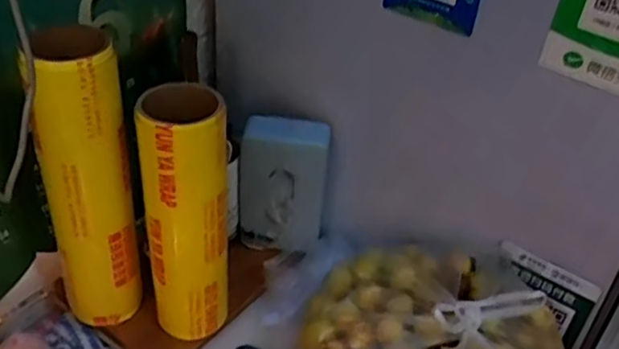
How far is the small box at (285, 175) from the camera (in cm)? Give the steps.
Opposite edges: (287, 117), (275, 248)
True size: about 18.2 cm
Apparent size = sqrt((287 - 275)^2 + (248 - 117)^2) = 132 px
Focal length: about 640 px
Distance from the camera = focal length * true size / apparent size = 640 * 18.2 / 132 = 88.2 cm
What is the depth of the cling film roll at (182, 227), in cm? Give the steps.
Opposite edges: (177, 82), (198, 339)
True size: about 29.4 cm
Apparent size = sqrt((198 - 177)^2 + (339 - 82)^2) = 258 px
Distance from the camera = focal length * true size / apparent size = 640 * 29.4 / 258 = 72.9 cm
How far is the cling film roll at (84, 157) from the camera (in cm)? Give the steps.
Opposite edges: (67, 24), (105, 326)
True size: about 35.0 cm
Apparent size = sqrt((105 - 67)^2 + (326 - 24)^2) = 304 px
Distance from the camera = focal length * true size / apparent size = 640 * 35.0 / 304 = 73.7 cm
